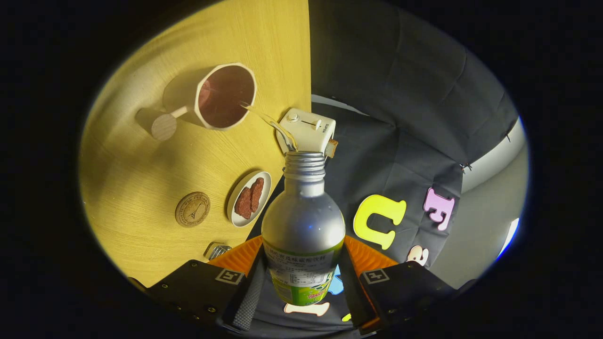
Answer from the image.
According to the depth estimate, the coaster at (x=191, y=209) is 8.5 inches from the camera.
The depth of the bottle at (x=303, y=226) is 3.5 inches.
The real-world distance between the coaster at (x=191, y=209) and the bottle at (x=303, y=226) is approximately 9.4 inches.
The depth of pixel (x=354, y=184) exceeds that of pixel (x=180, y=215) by 23.3 inches.
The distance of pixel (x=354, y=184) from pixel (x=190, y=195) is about 28.9 inches.
